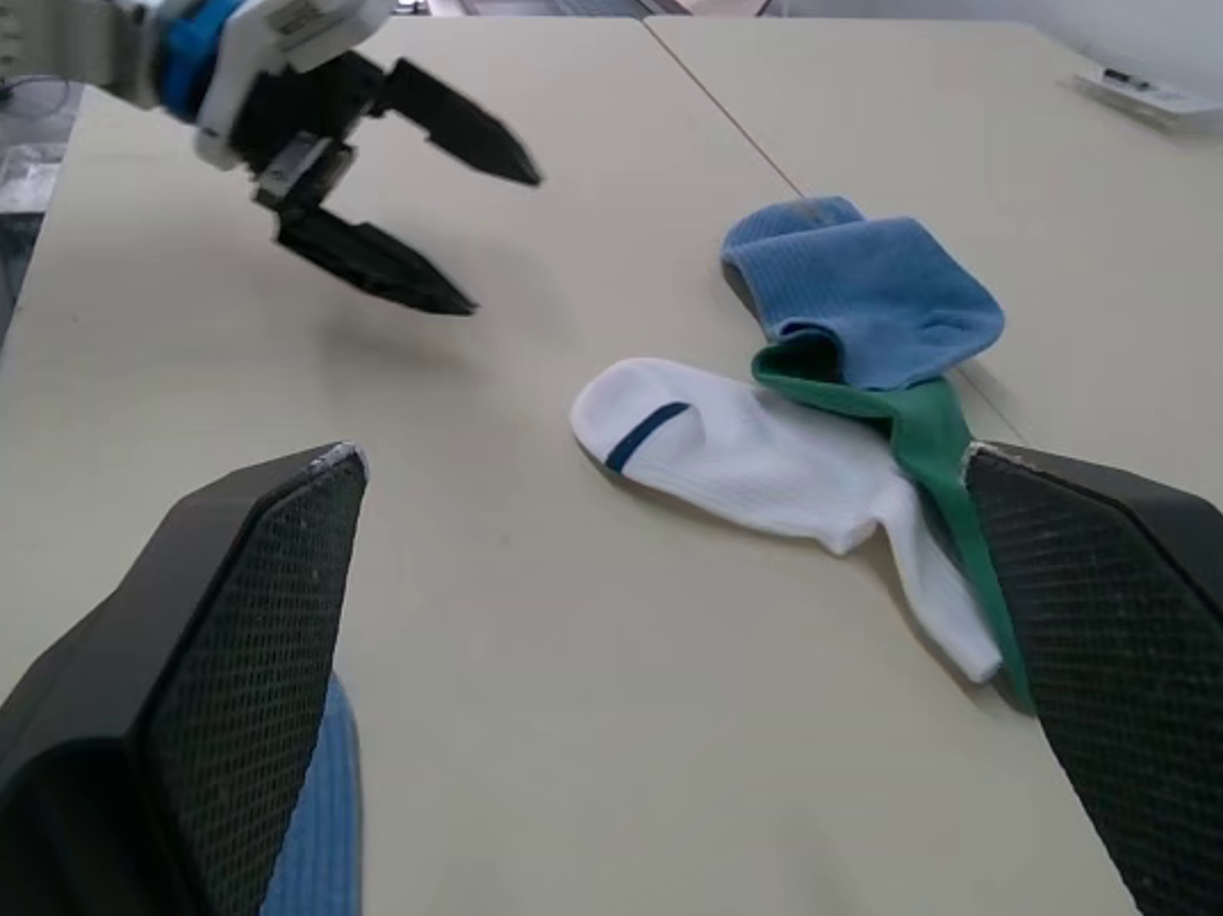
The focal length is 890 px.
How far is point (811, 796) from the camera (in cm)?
23.8
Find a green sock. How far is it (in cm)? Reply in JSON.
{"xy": [923, 418], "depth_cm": 32.6}
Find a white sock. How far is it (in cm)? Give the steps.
Pixel: (770, 463)
Endpoints: (609, 372), (964, 580)
Apparent size = sqrt((964 - 609)**2 + (580 - 372)**2) = 411 px
True size ~ 14.9 cm
Depth = focal length * true size / apparent size = 890 * 14.9 / 411 = 32.3 cm
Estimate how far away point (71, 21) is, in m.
0.31
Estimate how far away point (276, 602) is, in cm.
7.6
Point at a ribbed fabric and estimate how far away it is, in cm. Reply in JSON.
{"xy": [873, 285], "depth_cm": 39.7}
